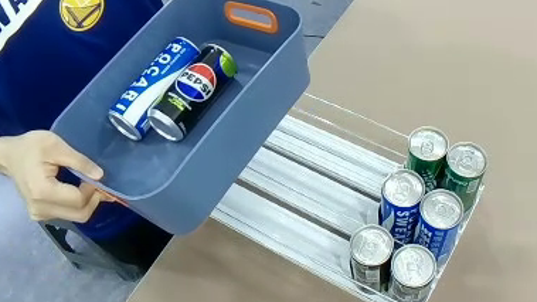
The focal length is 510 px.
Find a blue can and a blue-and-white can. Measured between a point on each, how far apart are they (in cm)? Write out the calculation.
Blue can: pixel (128, 114), depth: about 55.7 cm
Blue-and-white can: pixel (439, 209), depth: about 57.6 cm
Offset in the image plane: about 37.4 cm
Depth offset = 57.6 - 55.7 = 1.9 cm
Total distance = sqrt(offset in the image plane^2 + depth offset^2) = sqrt(37.4^2 + 1.9^2) = 37.4 cm
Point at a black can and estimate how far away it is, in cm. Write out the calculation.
Pixel: (197, 85)
Edges: (159, 134), (227, 52)
Size in the image = sqrt((227 - 159)^2 + (134 - 52)^2) = 107 px
Actual size: about 12.4 cm
Depth = focal length * actual size / size in the image = 510 * 12.4 / 107 = 59.1 cm
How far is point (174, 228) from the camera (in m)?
0.519
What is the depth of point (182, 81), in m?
0.558
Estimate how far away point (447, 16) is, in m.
0.909
